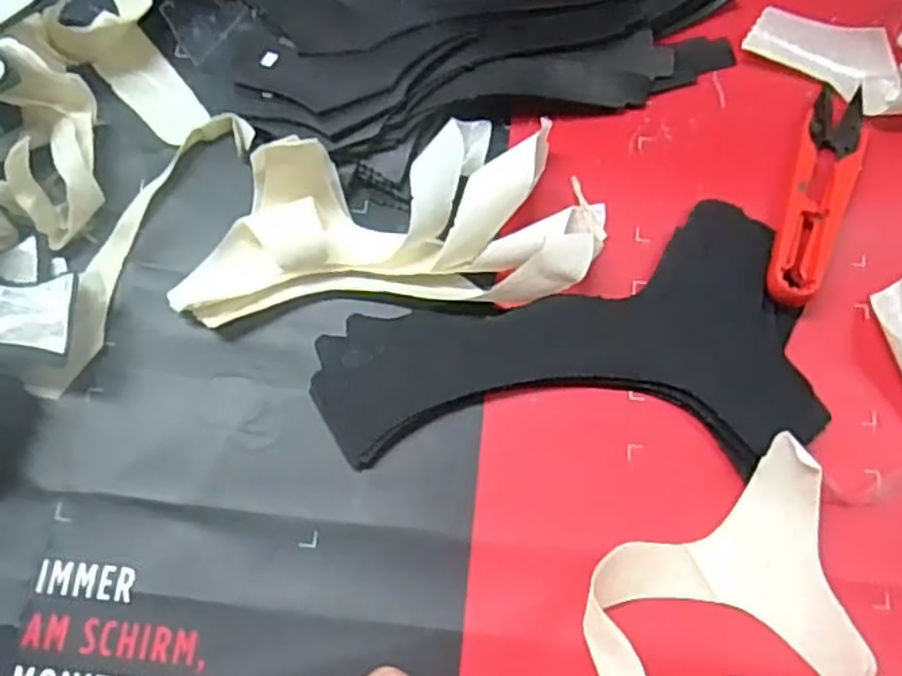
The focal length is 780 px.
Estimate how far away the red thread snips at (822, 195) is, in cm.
33.8
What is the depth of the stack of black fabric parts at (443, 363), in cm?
31.4
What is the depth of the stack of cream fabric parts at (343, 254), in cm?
32.1
